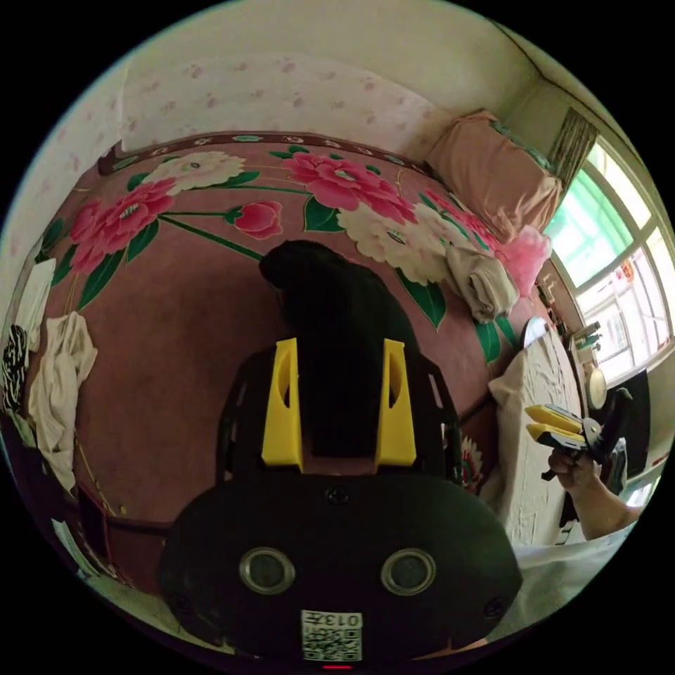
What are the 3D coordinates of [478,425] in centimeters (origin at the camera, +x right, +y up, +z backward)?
(38.0, -22.4, -44.3)

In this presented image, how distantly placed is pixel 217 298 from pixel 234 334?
0.081 meters

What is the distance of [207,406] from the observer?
0.831ft

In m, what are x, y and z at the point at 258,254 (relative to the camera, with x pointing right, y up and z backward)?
(-0.174, 0.188, -0.377)

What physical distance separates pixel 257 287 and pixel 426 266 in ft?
1.658

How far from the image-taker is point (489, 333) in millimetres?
593

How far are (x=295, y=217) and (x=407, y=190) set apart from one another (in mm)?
726

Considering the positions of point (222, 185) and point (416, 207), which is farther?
point (416, 207)

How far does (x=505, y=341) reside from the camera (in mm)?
625

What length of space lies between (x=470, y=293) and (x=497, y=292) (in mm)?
111

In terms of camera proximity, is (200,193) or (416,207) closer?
(200,193)

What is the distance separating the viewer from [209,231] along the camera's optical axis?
35.4 cm

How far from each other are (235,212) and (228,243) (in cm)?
12.2

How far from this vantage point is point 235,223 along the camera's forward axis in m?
0.386

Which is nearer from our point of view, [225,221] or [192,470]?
[192,470]

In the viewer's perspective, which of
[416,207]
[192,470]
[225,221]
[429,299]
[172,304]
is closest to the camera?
[192,470]

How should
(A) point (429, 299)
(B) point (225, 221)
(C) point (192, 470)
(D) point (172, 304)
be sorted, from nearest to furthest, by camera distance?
(C) point (192, 470) < (D) point (172, 304) < (B) point (225, 221) < (A) point (429, 299)

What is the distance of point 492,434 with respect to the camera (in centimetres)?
45.2

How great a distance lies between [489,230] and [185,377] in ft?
6.159

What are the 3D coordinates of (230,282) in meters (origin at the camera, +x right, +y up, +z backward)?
(-0.210, 0.117, -0.334)

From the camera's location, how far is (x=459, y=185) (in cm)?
108.4

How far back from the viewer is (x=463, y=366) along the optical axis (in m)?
0.486

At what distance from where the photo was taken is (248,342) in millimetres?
309
